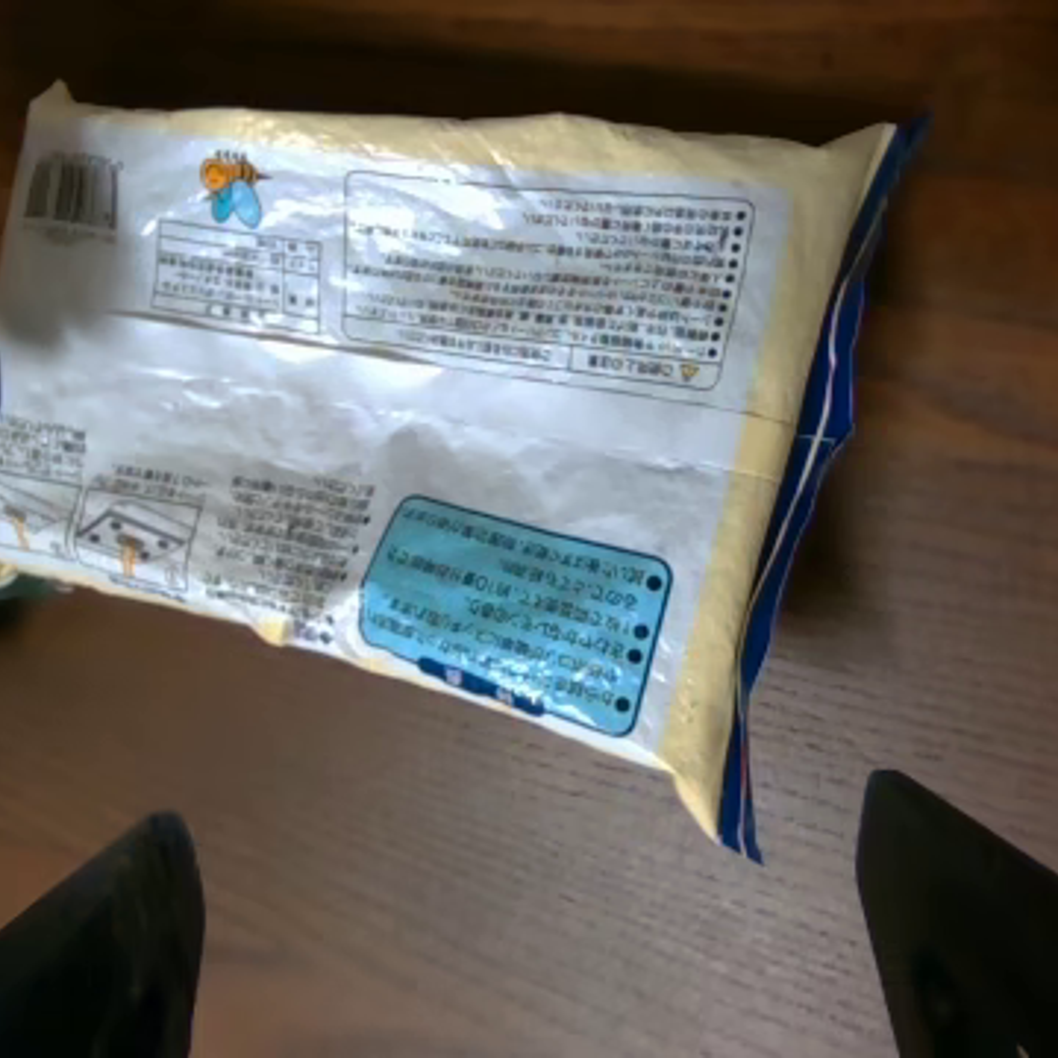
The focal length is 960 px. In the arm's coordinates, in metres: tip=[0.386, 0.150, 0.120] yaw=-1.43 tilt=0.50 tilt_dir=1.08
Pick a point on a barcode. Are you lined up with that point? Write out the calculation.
Barcode: pixel (77, 177)
Going straight down, the gripper lands at: (686, 671)
Gap right in the image ≈ -0.133 m
Gap up in the image ≈ 0.094 m
Image right, in the arm's axes = (cos(yaw), sin(yaw)) = (cos(-1.43), sin(-1.43)) = (0.140, -0.990)
Image up, in the arm's axes = (-sin(yaw), cos(yaw)) = (0.990, 0.140)
Move = gap right * image right + gap up * image up = -0.133 * (0.140, -0.990) + 0.094 * (0.990, 0.140) = (0.074, 0.145) m
New position = tip + move = (0.386, 0.150) + (0.074, 0.145) = (0.460, 0.295) m
Length of the move = sqrt(0.074^2 + 0.145^2) = 0.163 m
Lined up (within 0.02 m)? 0.163 >= 0.02, so no
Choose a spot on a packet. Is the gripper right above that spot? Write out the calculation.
Packet: pixel (424, 424)
Going straight down, the gripper lands at: (686, 671)
Gap right in the image ≈ -0.056 m
Gap up in the image ≈ 0.041 m
Image right, in the arm's axes = (cos(yaw), sin(yaw)) = (cos(-1.43), sin(-1.43)) = (0.140, -0.990)
Image up, in the arm's axes = (-sin(yaw), cos(yaw)) = (0.990, 0.140)
Move = gap right * image right + gap up * image up = -0.056 * (0.140, -0.990) + 0.041 * (0.990, 0.140) = (0.033, 0.061) m
New position = tip + move = (0.386, 0.150) + (0.033, 0.061) = (0.419, 0.211) m
Length of the move = sqrt(0.033^2 + 0.061^2) = 0.069 m
Lined up (within 0.02 m)? 0.069 >= 0.02, so no
